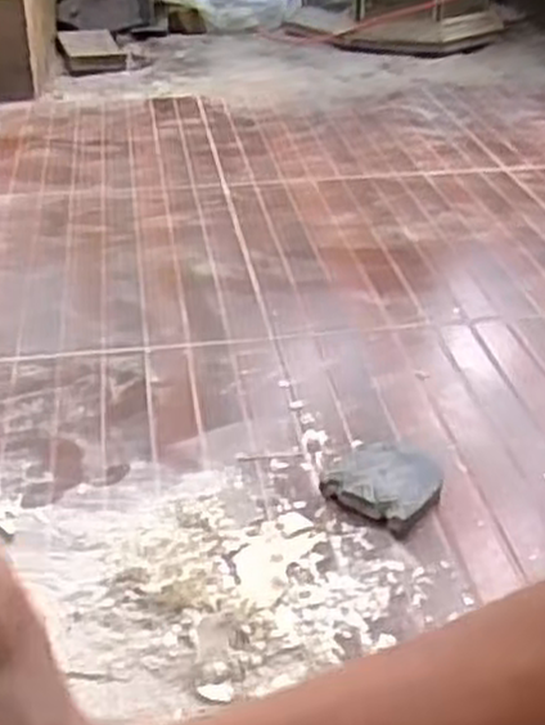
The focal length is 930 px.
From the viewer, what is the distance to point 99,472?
743 millimetres

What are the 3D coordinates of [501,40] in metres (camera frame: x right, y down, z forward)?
(0.560, -0.784, 2.205)

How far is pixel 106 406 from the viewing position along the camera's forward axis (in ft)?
2.70

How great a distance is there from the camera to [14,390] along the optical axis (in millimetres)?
840

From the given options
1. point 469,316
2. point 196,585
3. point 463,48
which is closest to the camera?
point 196,585

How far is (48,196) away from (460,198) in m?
0.56

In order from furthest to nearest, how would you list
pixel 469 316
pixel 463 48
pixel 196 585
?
pixel 463 48, pixel 469 316, pixel 196 585

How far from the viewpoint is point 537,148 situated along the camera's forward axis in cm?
144.1

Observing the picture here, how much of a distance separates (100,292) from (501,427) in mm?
449

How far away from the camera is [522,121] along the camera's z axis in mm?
1564

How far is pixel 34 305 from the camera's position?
0.97 meters

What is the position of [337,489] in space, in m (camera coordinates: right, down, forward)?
(0.049, 0.095, 0.715)

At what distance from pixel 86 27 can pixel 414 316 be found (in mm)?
1457

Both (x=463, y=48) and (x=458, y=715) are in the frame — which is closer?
(x=458, y=715)

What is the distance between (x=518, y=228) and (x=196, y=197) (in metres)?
0.43

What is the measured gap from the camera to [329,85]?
5.818 ft

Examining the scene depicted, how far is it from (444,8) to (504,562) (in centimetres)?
173.8

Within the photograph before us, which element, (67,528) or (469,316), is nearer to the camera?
(67,528)

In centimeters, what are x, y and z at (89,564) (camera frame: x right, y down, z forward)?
(-12.5, 13.7, 65.7)

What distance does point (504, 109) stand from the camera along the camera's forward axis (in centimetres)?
162.9

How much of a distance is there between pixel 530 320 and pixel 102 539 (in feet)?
1.67

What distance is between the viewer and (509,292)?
1015 mm

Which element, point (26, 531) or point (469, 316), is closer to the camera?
point (26, 531)
